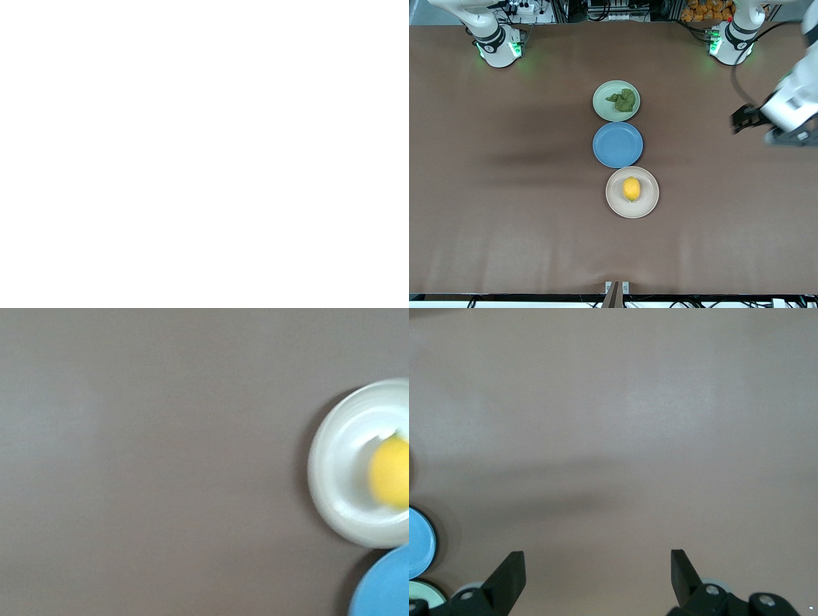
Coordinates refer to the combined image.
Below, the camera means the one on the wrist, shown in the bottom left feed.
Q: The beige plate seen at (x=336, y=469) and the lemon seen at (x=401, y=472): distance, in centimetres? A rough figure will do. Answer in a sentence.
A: Going straight from the beige plate seen at (x=336, y=469) to the lemon seen at (x=401, y=472) covers 8 cm.
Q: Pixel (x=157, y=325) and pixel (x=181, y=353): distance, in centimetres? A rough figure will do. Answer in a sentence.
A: Going straight from pixel (x=157, y=325) to pixel (x=181, y=353) covers 4 cm.
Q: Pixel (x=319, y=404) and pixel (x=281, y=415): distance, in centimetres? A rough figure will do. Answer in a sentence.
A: Going straight from pixel (x=319, y=404) to pixel (x=281, y=415) covers 5 cm.
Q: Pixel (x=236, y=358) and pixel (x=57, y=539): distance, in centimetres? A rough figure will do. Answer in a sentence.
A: Going straight from pixel (x=236, y=358) to pixel (x=57, y=539) covers 31 cm.
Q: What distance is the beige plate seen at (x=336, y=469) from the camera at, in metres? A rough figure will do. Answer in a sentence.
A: The z-distance from the camera to the beige plate seen at (x=336, y=469) is 0.55 m.
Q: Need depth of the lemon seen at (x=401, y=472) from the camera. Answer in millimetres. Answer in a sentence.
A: The estimated depth of the lemon seen at (x=401, y=472) from the camera is 500 mm.
